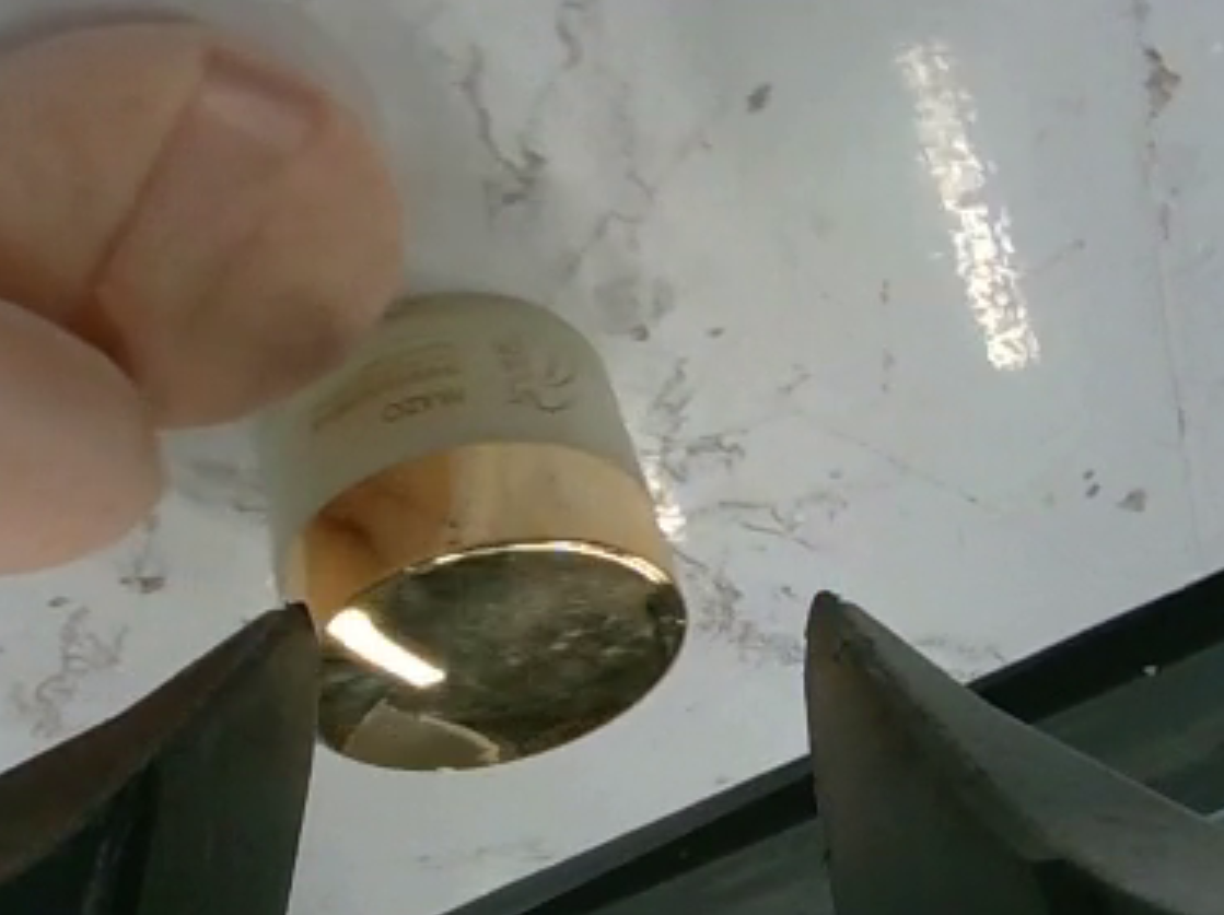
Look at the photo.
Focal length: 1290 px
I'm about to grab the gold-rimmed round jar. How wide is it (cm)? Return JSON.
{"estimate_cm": 5}
